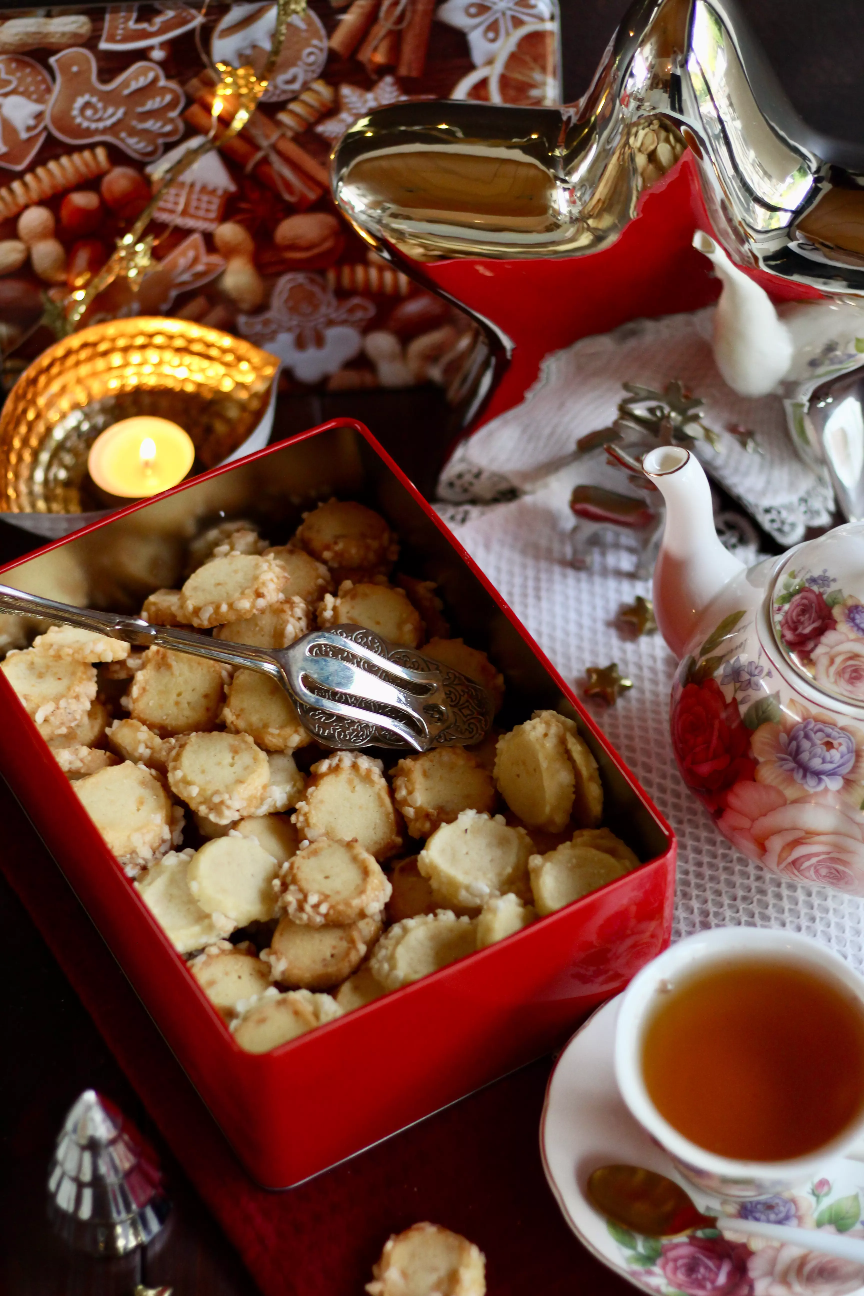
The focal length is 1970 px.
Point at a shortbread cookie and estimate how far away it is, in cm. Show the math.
Pixel: (536, 773)
Edges: (530, 719), (545, 830)
Size in pixels = sqrt((545 - 530)**2 + (830 - 719)**2) = 112 px
Real size ~ 3.5 cm
Depth = focal length * real size / size in pixels = 1970 * 3.5 / 112 = 61.6 cm
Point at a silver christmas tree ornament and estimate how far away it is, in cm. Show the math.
Pixel: (104, 1181)
Edges: (86, 1089), (118, 1255)
Size in pixels = sqrt((118 - 86)**2 + (1255 - 1089)**2) = 169 px
Real size ~ 5.0 cm
Depth = focal length * real size / size in pixels = 1970 * 5.0 / 169 = 58.3 cm
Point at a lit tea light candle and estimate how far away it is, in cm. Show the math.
Pixel: (140, 456)
Edges: (87, 468), (193, 446)
Size in pixels = sqrt((193 - 87)**2 + (468 - 446)**2) = 108 px
Real size ~ 4.1 cm
Depth = focal length * real size / size in pixels = 1970 * 4.1 / 108 = 74.8 cm
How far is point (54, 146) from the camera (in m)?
0.741
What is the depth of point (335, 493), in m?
0.700
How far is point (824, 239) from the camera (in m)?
0.637
